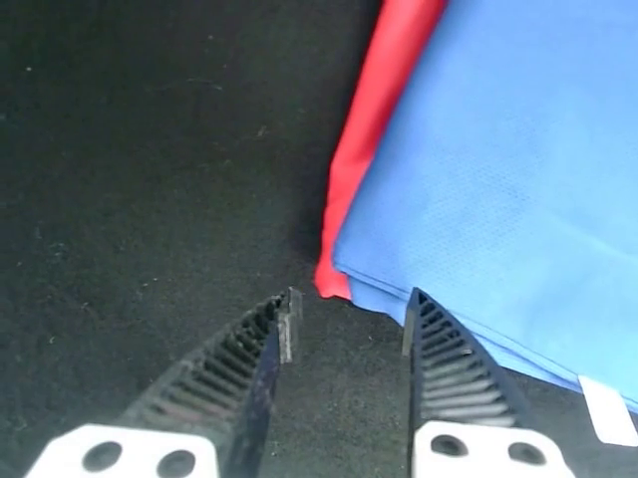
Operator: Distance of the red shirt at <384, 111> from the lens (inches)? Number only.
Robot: 6.7
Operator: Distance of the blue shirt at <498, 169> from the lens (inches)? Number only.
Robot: 6.0
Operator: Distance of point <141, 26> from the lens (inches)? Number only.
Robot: 6.9
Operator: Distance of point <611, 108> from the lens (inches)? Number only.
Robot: 5.9
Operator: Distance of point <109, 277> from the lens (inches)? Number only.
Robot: 7.4
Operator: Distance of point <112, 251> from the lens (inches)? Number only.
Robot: 7.3
